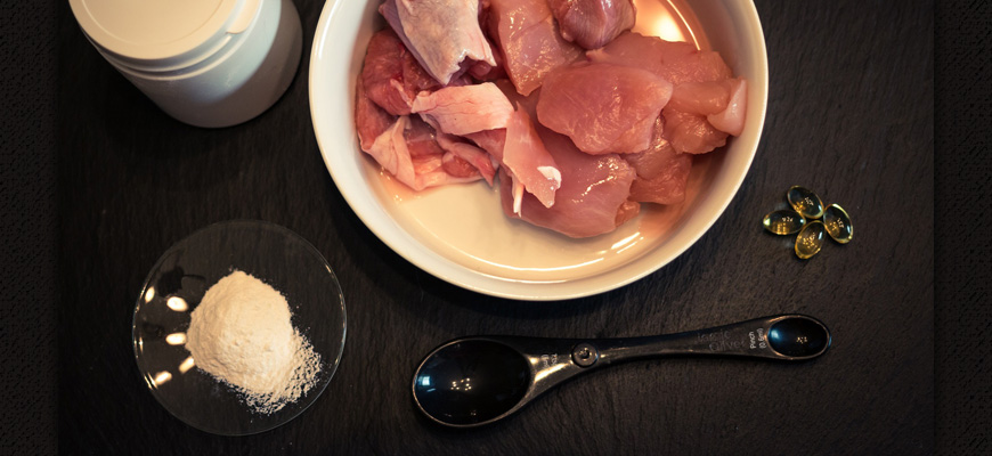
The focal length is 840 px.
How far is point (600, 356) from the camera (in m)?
0.33
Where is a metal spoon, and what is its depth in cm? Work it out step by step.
Position in the image: (553, 363)
Opposite edges: (413, 387), (823, 328)
Apparent span = sqrt((823 - 413)^2 + (387 - 328)^2) = 414 px
Real span ≈ 16.6 cm
Depth = focal length * real span / apparent span = 840 * 16.6 / 414 = 33.7 cm
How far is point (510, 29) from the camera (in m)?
0.32
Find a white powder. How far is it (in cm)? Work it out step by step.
Position in the image: (252, 343)
Opposite edges: (208, 290), (298, 398)
Apparent span = sqrt((298 - 208)^2 + (398 - 290)^2) = 141 px
Real span ≈ 5.4 cm
Depth = focal length * real span / apparent span = 840 * 5.4 / 141 = 32.2 cm
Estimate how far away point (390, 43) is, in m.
0.33
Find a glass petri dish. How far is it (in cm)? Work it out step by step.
Position in the image: (187, 293)
Opposite edges: (155, 396), (310, 245)
Apparent span = sqrt((310 - 155)^2 + (396 - 245)^2) = 216 px
Real span ≈ 8.6 cm
Depth = focal length * real span / apparent span = 840 * 8.6 / 216 = 33.4 cm
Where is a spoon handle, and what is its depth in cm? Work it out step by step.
Position in the image: (707, 341)
Opposite edges: (575, 355), (828, 334)
Apparent span = sqrt((828 - 575)^2 + (355 - 334)^2) = 254 px
Real span ≈ 10.1 cm
Depth = focal length * real span / apparent span = 840 * 10.1 / 254 = 33.4 cm
